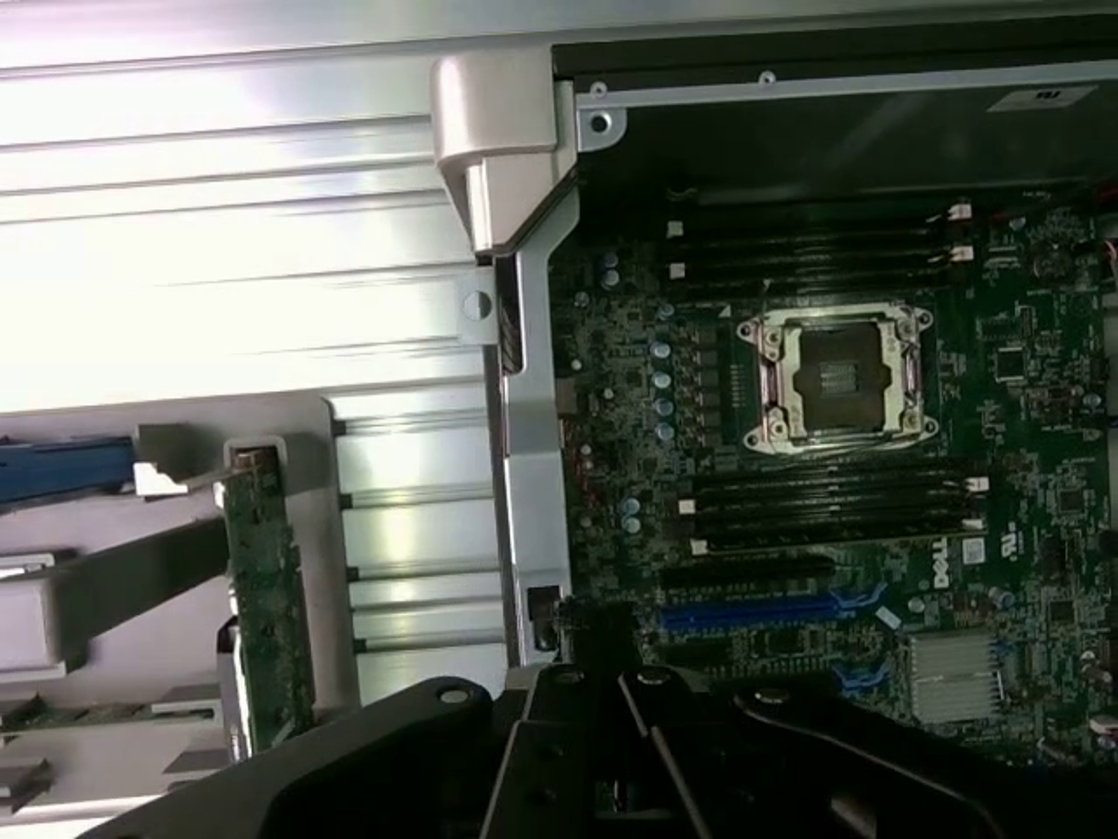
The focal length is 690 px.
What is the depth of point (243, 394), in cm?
36.5
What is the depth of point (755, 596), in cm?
35.5
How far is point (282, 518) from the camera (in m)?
0.330
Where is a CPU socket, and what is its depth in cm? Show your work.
Pixel: (841, 366)
Edges: (760, 383), (918, 373)
Span in the image = sqrt((918 - 760)^2 + (383 - 373)^2) = 158 px
True span: about 8.2 cm
Depth = focal length * true span / span in the image = 690 * 8.2 / 158 = 35.8 cm
